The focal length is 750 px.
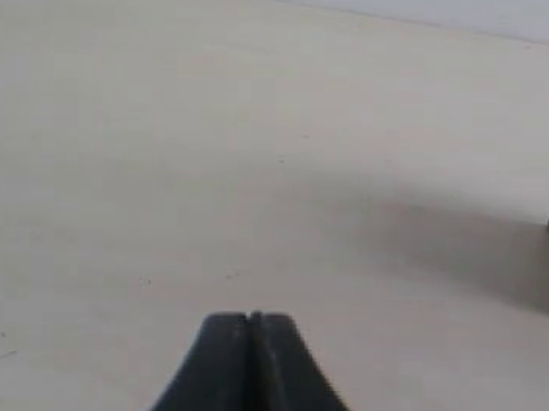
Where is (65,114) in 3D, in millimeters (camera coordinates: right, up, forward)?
(-133, 58, 476)

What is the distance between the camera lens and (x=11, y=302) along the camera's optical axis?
350 millimetres

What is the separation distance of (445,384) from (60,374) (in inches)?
6.51

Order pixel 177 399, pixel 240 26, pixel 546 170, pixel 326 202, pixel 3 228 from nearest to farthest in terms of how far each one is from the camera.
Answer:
pixel 177 399 → pixel 3 228 → pixel 326 202 → pixel 546 170 → pixel 240 26

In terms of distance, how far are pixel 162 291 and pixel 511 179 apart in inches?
9.51

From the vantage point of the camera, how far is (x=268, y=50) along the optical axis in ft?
1.924

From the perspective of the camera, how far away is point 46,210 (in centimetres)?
40.2

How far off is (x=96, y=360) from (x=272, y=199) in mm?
146

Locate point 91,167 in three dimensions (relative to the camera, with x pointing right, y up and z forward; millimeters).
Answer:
(-106, 22, 435)

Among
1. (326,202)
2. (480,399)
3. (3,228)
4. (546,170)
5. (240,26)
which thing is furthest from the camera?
(240,26)

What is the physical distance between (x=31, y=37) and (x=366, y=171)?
272mm

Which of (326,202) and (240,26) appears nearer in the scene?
(326,202)

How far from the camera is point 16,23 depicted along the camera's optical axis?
1.850 ft

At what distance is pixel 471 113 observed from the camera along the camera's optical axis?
1.804 ft

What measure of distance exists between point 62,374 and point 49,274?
0.062m

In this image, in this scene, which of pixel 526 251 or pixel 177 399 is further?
pixel 526 251

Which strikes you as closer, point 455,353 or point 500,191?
point 455,353

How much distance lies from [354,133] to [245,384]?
418 millimetres

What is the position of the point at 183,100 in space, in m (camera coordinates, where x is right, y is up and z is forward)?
(-0.062, 0.071, 0.509)

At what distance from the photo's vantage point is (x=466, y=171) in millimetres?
482

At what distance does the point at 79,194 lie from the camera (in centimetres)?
41.5

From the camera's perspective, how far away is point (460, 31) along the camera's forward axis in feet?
2.178

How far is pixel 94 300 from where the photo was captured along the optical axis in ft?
1.167
